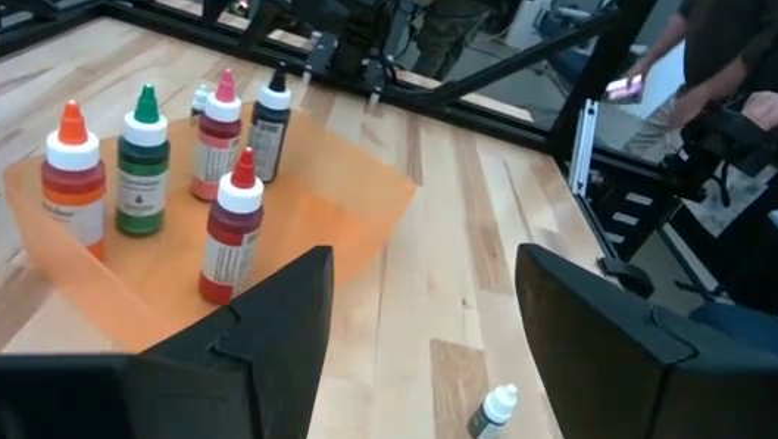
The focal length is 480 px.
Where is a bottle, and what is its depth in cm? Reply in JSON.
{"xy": [237, 212], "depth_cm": 30.1}
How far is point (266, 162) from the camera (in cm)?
45.9
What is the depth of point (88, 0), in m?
0.676
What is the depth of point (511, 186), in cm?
65.5
